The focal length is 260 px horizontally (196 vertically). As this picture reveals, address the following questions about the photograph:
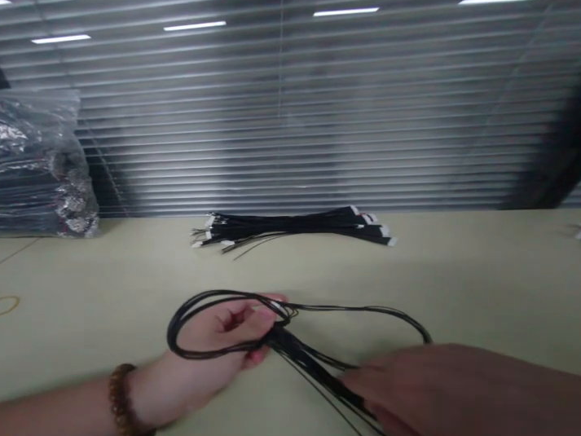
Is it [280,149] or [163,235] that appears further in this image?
[280,149]

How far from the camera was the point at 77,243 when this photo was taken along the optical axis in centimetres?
40.4

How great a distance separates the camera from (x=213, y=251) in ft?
1.337

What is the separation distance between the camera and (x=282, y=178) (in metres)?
0.578

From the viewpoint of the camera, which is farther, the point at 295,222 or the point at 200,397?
the point at 295,222

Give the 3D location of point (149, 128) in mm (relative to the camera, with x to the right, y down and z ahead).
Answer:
(-270, -233, 470)

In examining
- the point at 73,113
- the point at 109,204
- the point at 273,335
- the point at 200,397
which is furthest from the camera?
the point at 109,204

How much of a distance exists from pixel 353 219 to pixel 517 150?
1.111 ft

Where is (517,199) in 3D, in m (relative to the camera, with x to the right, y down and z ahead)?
(0.443, -0.044, 0.659)

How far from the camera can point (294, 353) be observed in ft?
0.667

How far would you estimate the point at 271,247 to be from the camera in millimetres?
431

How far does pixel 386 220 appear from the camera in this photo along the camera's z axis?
56.5 cm

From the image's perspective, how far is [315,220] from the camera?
534mm

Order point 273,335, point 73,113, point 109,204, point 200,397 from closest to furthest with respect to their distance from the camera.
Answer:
point 200,397 < point 273,335 < point 73,113 < point 109,204

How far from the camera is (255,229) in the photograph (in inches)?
19.06

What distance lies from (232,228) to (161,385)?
36.3 cm

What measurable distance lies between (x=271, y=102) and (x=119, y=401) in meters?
0.553

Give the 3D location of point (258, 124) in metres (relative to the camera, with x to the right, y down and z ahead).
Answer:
(-0.062, -0.228, 0.496)

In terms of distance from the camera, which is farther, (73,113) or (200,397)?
(73,113)

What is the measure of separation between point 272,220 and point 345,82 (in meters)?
0.326

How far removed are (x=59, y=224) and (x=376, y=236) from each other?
567 mm

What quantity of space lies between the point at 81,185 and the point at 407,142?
2.018ft

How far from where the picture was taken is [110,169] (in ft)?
1.666
